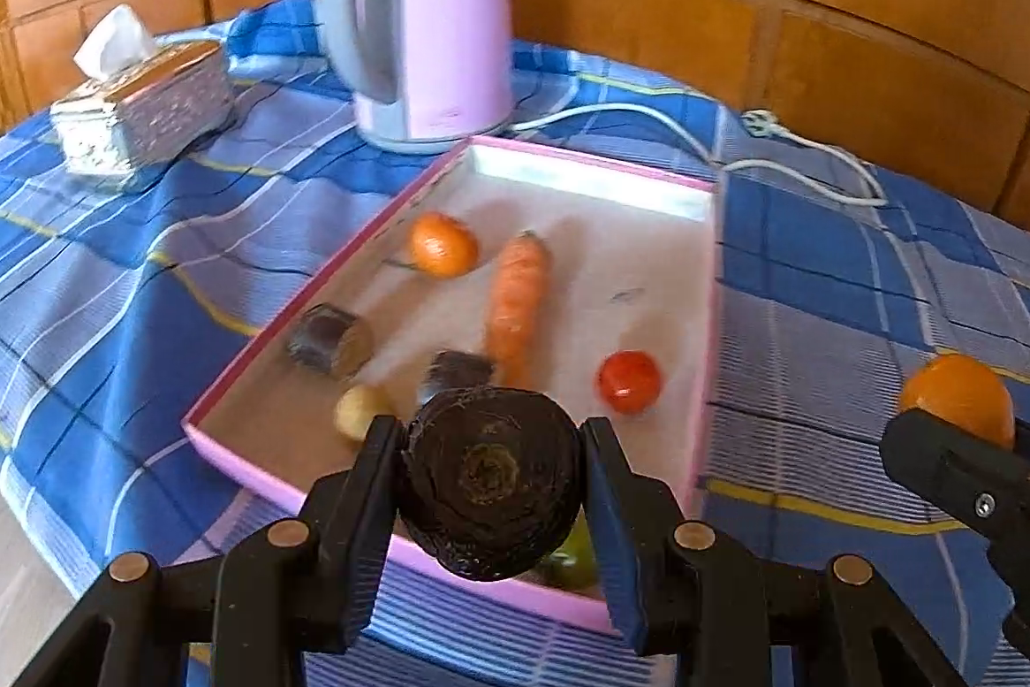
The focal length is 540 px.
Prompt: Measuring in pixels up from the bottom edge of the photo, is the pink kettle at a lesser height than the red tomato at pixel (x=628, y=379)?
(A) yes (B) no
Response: B

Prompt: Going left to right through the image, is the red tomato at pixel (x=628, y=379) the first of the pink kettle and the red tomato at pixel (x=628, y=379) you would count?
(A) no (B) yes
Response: A

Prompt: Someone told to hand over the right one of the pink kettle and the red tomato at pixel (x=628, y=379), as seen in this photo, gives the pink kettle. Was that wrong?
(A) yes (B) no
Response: A

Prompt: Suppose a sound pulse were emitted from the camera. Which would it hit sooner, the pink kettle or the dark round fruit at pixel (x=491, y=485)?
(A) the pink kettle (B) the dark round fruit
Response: B

